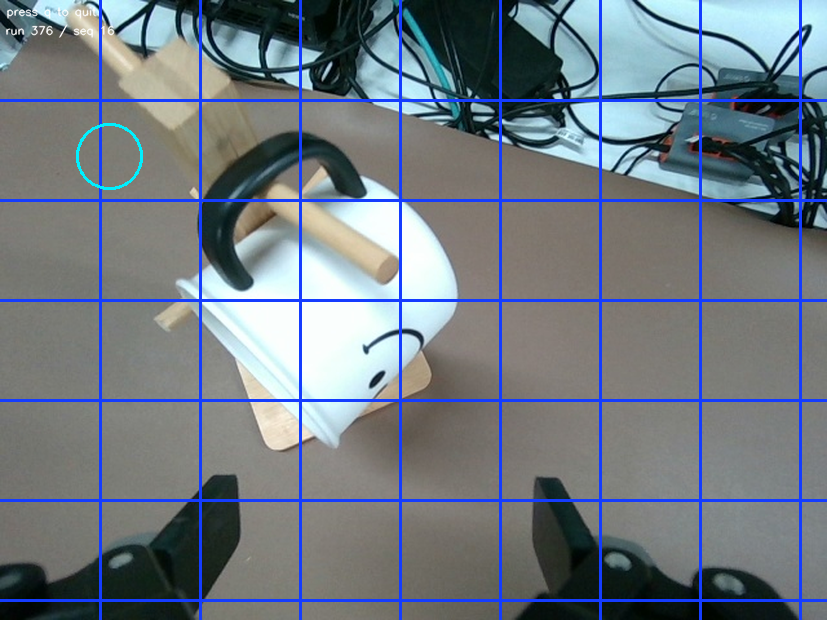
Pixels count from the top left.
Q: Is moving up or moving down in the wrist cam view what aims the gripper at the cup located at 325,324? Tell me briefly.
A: In the picture, up.
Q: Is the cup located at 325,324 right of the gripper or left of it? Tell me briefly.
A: Left.
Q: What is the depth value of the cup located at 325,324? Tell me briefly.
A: 176 mm from the camera.
